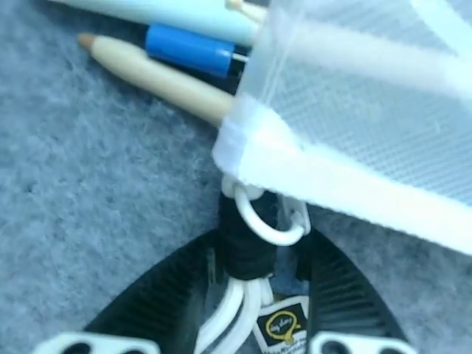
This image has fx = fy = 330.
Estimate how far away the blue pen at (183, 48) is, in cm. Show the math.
True span ~ 3.0 cm
Endpoints: (146, 38), (244, 65)
Span in pixels = sqrt((244 - 146)**2 + (65 - 38)**2) = 102 px
Distance = focal length * true span / span in pixels = 330 * 3.0 / 102 = 9.7 cm
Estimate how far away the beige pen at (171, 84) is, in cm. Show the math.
True span ~ 5.2 cm
Endpoints: (79, 36), (226, 113)
Span in pixels = sqrt((226 - 79)**2 + (113 - 36)**2) = 166 px
Distance = focal length * true span / span in pixels = 330 * 5.2 / 166 = 10.3 cm
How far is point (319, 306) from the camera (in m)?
0.088
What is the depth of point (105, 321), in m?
0.080
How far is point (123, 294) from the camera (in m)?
0.089
